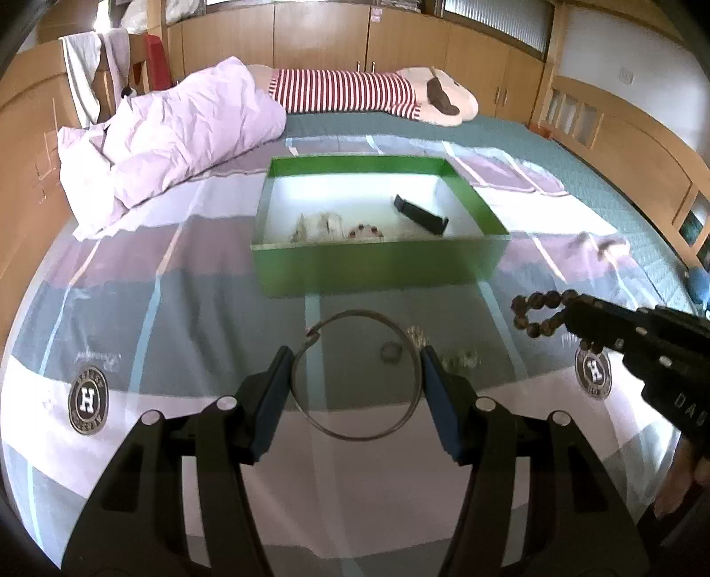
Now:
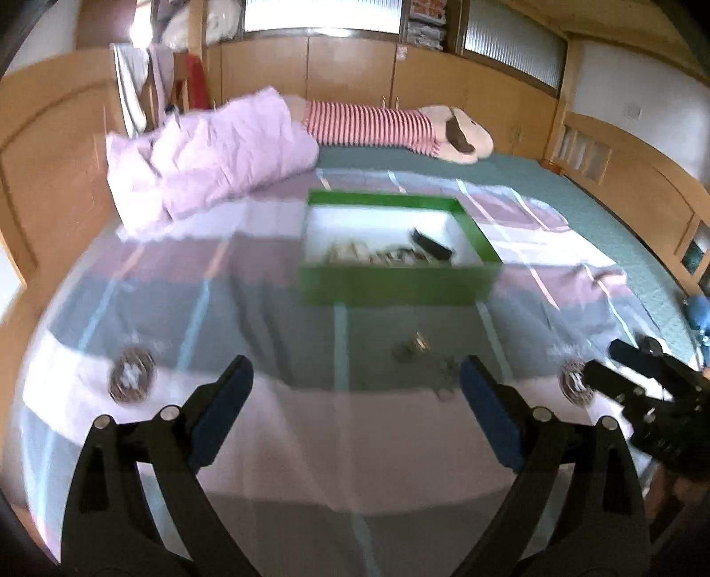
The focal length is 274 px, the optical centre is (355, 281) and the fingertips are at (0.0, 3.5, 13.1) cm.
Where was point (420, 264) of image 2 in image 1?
[406, 237]
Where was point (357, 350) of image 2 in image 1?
[334, 351]
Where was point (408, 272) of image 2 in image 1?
[391, 248]
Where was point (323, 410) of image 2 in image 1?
[296, 432]
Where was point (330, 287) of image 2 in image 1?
[298, 272]
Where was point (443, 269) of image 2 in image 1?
[434, 241]
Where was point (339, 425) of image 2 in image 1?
[317, 449]
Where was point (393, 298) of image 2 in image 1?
[375, 281]
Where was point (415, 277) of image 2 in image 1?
[400, 253]
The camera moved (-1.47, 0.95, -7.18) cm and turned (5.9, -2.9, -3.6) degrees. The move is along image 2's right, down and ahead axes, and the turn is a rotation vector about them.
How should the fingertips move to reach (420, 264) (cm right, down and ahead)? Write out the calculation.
In image 1: (406, 237)
Lens distortion: small
Corrected for the turn = (406, 237) rotated by (-5.9, 2.9, 3.6) degrees = (422, 269)
Parallax in y = 269 - 264 = 5 px, too small to triangulate
Depth by eye ≈ 31.9 cm
Right of the camera ≈ 7.8 cm
Down from the camera ≈ -2.0 cm
Offset = (right, down, depth) - fingertips = (7.8, -2.0, 31.9) - (0.0, 3.5, 13.1) = (7.8, -5.5, 18.8) cm
Between the fingers? no
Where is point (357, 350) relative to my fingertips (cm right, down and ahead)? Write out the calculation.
In image 1: (334, 351)
Lens distortion: small
Corrected for the turn = (334, 351) rotated by (-5.9, 2.9, 3.6) degrees = (342, 381)
Parallax in y = 381 - 350 = 31 px
Pixels from centre = 381 - 281 = 100 px
Depth = (focal length · move down - pixels from centre · move ahead) / parallax = (274 · 0.95 - 100 · (-7.18)) / 31 = (260.3 - (-718)) / 31 = 978.3 / 31 = 31.6 cm
Right of the camera ≈ 0.3 cm
Down from the camera ≈ 8.1 cm
Offset = (right, down, depth) - fingertips = (0.3, 8.1, 31.6) - (0.0, 3.5, 13.1) = (0.3, 4.6, 18.5) cm
Between the fingers? no
